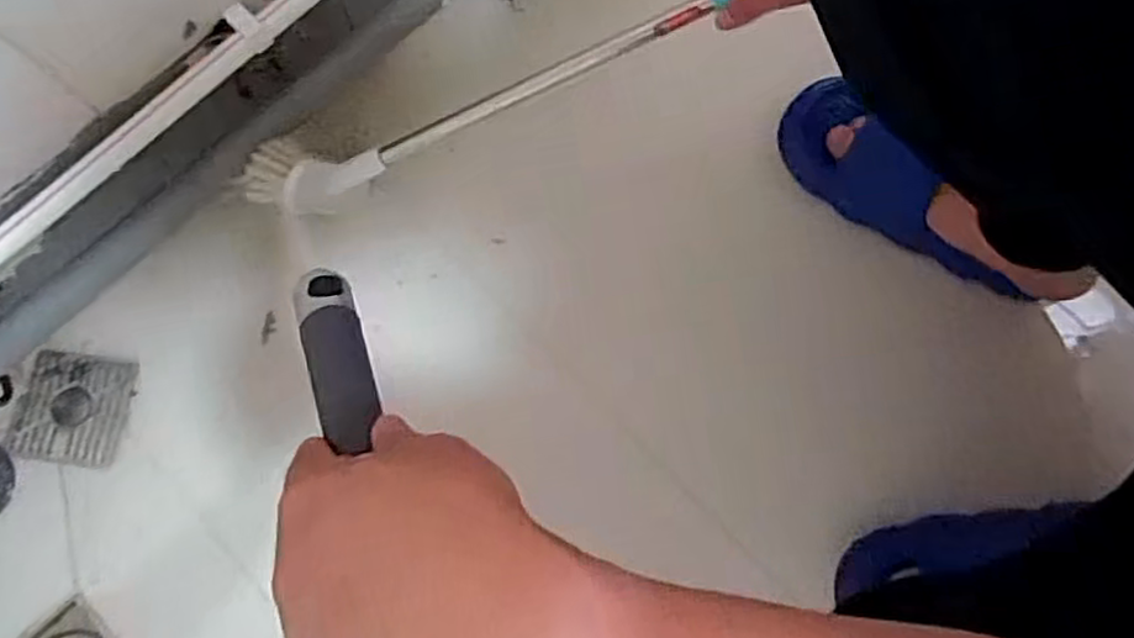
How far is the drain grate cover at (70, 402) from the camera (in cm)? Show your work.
Edge pixels: (13, 402), (130, 418)
True span ≈ 10.2 cm
Span in the image = √((130 − 13)² + (418 − 402)²) = 118 px
Focal length ≈ 810 px
Depth = focal length × true span / span in the image = 810 × 10.2 / 118 = 70.0 cm
